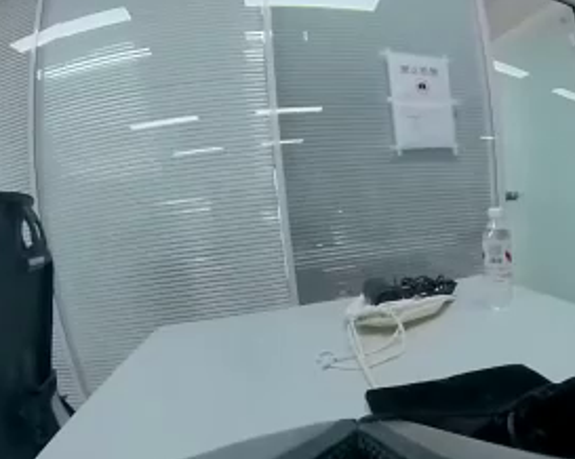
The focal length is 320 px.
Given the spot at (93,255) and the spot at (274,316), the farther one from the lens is the spot at (93,255).
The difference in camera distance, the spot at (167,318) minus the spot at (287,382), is 0.89 metres.
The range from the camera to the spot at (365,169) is 1.36 metres.
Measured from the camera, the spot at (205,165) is 1.33 metres away.
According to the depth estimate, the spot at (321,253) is 1.37 metres from the camera.
